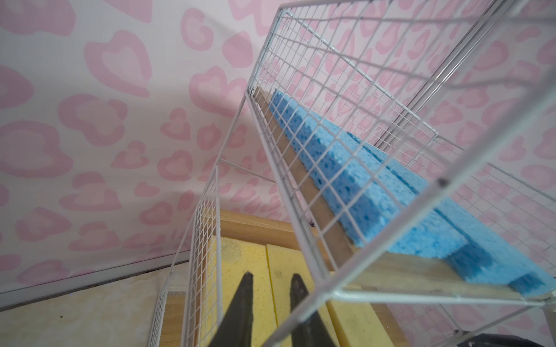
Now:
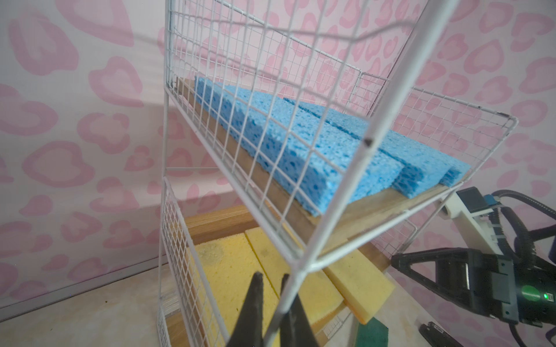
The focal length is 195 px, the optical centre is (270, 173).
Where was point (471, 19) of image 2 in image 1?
[496, 71]
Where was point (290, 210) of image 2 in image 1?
moved
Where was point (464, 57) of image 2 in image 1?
[483, 108]
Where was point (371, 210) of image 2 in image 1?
moved
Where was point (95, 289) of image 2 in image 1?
[47, 298]
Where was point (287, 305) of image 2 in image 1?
on the gripper
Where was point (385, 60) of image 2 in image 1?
[406, 92]
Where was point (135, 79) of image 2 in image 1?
[142, 61]
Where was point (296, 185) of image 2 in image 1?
moved
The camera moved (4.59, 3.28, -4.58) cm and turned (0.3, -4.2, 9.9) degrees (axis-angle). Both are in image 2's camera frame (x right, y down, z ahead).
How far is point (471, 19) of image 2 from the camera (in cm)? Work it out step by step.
In image 1: (496, 71)
Lens distortion: small, but non-square pixels can throw off triangulation
Estimated depth ≈ 51.5 cm
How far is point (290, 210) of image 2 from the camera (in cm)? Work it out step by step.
In image 1: it moved, so can't triangulate
Estimated depth ≈ 8.2 cm
